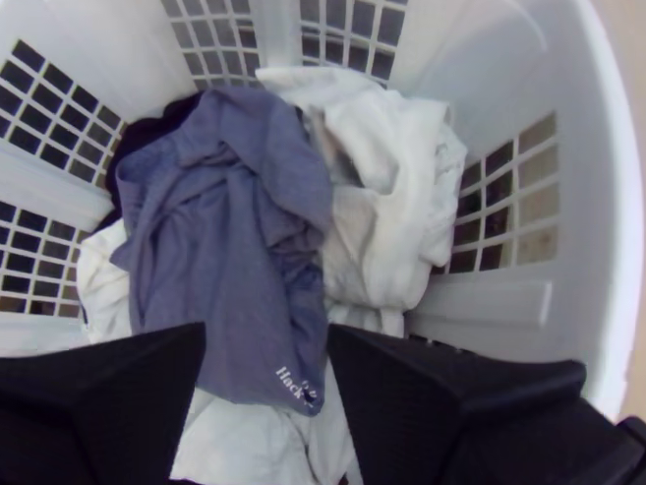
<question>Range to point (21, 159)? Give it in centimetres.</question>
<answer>19.0 centimetres.</answer>
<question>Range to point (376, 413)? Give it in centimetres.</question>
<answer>7.3 centimetres.</answer>
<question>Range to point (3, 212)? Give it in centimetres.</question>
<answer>18.4 centimetres.</answer>
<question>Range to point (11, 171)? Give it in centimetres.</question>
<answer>18.4 centimetres.</answer>
